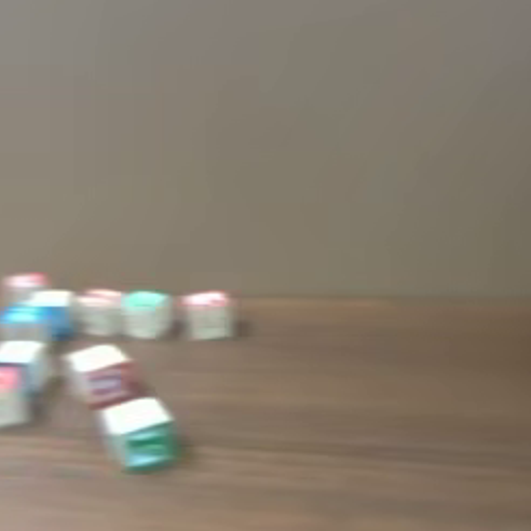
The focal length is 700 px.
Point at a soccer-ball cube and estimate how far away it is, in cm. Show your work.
Location: (98, 365)
Endpoints: (74, 384), (132, 366)
Apparent size = sqrt((132 - 74)^2 + (384 - 366)^2) = 61 px
Physical size: about 4.2 cm
Depth = focal length * physical size / apparent size = 700 * 4.2 / 61 = 48.2 cm
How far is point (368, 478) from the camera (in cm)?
40.4
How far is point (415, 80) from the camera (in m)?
0.545
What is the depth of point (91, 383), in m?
0.484
